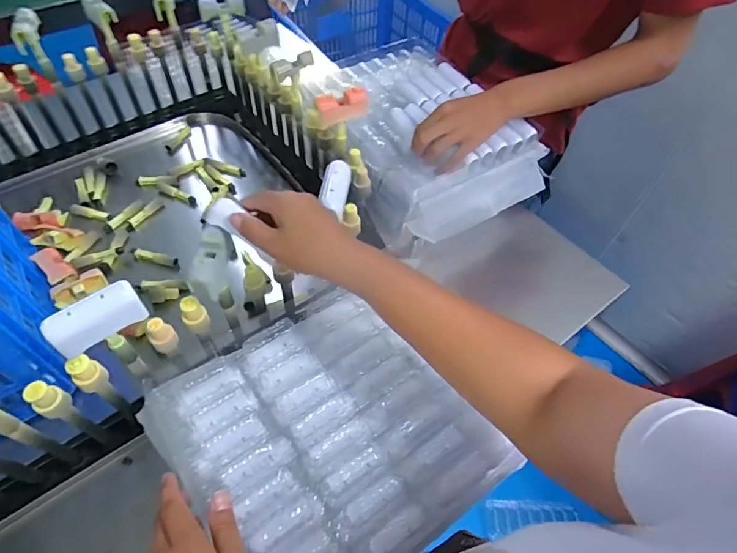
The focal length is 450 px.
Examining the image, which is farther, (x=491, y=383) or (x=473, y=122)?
(x=473, y=122)

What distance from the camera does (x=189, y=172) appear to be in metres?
0.848

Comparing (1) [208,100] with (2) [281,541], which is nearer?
(2) [281,541]

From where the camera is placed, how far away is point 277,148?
875mm

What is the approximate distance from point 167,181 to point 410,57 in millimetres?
525

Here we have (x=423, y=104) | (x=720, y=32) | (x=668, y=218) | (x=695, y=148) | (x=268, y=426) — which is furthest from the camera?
(x=668, y=218)

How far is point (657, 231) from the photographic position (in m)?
1.436

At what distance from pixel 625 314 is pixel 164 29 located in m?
1.591

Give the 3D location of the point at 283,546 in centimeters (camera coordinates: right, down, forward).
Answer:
(-7.8, 24.6, 40.7)

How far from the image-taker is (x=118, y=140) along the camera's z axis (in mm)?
934

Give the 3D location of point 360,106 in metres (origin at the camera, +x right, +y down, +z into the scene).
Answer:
(-0.011, -0.232, 0.615)

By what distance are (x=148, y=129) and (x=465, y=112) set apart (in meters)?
0.687

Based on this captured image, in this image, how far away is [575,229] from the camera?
5.267 feet

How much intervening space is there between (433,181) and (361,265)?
0.353 metres

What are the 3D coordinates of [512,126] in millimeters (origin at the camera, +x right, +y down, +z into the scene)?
(237, -246, 746)

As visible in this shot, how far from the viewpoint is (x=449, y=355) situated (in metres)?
0.376

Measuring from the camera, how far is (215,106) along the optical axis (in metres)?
0.948

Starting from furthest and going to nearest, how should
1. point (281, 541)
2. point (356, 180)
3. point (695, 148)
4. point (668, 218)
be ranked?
point (668, 218) > point (695, 148) > point (356, 180) > point (281, 541)

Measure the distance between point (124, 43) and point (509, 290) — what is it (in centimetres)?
87.1

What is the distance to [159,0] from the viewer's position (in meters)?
0.756

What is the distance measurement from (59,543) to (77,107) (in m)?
0.720

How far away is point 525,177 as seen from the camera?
2.623ft

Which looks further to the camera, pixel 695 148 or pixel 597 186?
pixel 597 186
